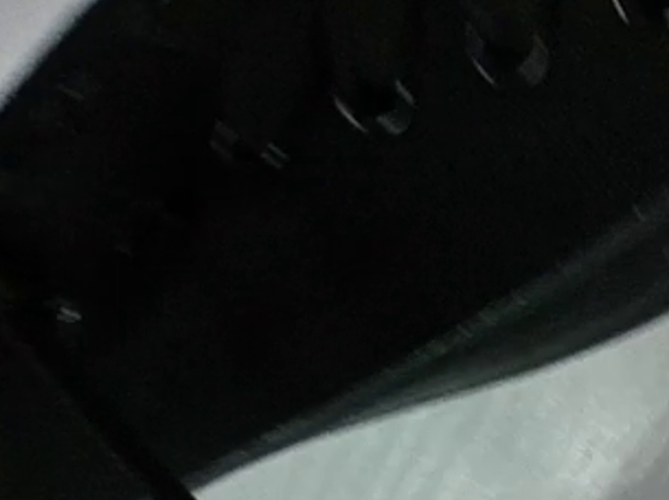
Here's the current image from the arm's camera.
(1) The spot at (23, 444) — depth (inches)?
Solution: It's about 4.6 in away.
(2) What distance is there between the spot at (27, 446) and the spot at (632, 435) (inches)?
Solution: 3.8 in
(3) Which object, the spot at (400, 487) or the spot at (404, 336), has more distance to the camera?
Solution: Looks like the spot at (400, 487).
